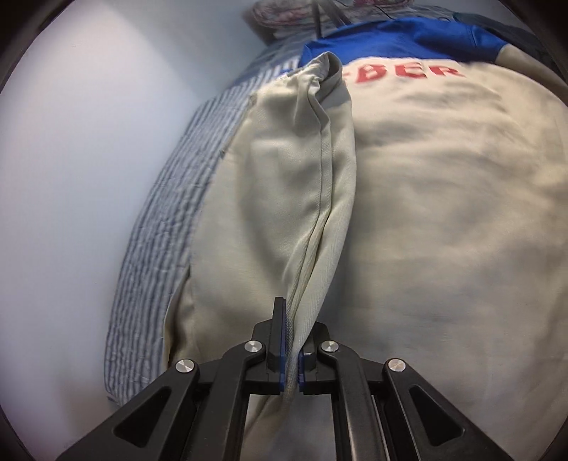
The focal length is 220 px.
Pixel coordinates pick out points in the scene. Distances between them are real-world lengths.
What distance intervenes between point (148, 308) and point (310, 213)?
0.235 metres

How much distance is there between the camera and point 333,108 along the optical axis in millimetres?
149

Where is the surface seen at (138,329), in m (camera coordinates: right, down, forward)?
(-0.194, 0.114, 0.230)

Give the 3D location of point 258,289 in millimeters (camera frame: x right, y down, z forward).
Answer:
(-15, 27, 127)

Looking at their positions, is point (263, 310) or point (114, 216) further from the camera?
point (114, 216)

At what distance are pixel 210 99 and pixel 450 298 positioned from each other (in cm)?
63.9

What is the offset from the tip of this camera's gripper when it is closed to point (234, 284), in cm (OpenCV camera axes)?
(-3.2, -1.1, 0.5)

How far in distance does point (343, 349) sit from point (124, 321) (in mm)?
332

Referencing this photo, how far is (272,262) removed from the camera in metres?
0.128

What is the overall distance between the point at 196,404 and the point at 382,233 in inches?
4.83

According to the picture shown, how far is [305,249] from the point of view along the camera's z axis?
11.9 centimetres

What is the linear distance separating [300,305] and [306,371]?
0.114 feet

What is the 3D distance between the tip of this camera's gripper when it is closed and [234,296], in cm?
3.2

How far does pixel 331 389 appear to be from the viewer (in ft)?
0.209

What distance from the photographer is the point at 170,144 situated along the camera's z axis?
442 millimetres

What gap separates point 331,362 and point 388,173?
12.0 centimetres

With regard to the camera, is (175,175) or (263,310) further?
(175,175)

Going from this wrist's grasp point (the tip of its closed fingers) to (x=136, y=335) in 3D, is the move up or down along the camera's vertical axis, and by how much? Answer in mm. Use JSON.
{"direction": "down", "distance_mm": 87}

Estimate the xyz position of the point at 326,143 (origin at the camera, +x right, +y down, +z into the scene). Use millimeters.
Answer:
(30, -69, 138)

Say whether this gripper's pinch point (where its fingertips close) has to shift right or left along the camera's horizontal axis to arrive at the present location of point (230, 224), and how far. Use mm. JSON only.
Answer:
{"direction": "left", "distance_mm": 40}

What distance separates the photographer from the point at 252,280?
0.131 metres

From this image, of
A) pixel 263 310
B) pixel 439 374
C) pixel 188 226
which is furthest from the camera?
pixel 188 226

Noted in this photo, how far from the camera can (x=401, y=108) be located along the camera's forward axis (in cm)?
14.8

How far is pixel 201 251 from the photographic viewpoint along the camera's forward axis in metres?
0.158

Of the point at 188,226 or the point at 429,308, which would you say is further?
the point at 188,226

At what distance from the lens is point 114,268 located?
33.6cm

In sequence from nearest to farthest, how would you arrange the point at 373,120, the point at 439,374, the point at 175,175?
the point at 439,374, the point at 373,120, the point at 175,175
